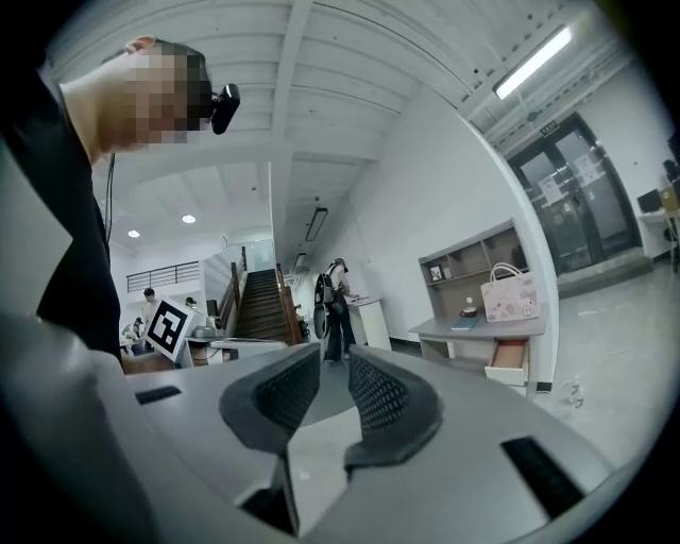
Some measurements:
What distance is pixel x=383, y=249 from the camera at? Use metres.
About 2.113 m.
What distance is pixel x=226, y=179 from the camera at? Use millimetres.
About 2013 mm.
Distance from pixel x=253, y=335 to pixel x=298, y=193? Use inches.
About 129.0 in.
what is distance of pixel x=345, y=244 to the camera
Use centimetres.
About 307.4 cm.
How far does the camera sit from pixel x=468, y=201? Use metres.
About 1.021 m.
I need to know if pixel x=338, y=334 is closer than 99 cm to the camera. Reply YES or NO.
NO.
